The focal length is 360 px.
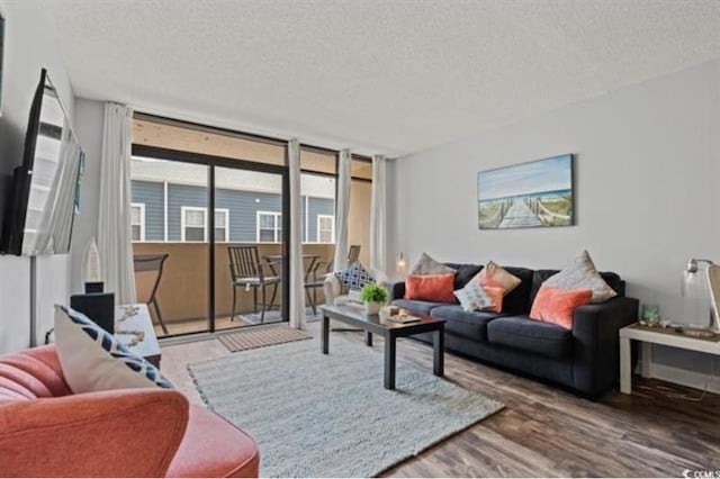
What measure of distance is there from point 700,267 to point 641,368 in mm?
946

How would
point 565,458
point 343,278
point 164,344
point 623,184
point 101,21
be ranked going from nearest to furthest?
point 565,458 < point 101,21 < point 623,184 < point 164,344 < point 343,278

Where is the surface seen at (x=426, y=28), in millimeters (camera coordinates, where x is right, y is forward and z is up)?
(427, 2316, 1347)

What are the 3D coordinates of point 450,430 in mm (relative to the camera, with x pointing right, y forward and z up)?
(531, 2127, -1118)

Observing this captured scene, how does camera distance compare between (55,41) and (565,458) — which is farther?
(55,41)

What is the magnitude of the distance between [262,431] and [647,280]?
128 inches

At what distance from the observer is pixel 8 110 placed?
1518 millimetres

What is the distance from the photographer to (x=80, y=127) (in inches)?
137

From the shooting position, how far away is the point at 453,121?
4.11 meters

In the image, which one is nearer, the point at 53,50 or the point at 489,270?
the point at 53,50

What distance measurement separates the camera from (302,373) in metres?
3.02

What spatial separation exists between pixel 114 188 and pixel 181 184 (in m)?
0.80

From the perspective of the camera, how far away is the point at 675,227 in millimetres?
2922

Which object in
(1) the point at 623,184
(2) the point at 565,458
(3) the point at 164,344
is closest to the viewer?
(2) the point at 565,458

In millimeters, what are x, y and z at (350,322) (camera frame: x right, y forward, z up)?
(-86, 3248, -740)

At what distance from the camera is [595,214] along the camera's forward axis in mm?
3422

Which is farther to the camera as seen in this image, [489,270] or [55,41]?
[489,270]

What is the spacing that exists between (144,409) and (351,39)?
2.40 metres

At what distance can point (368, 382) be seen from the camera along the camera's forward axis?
2.83 meters

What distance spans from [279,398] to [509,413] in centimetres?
155

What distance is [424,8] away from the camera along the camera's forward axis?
2119 mm

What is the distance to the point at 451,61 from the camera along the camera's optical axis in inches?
107

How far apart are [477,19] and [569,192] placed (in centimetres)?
212
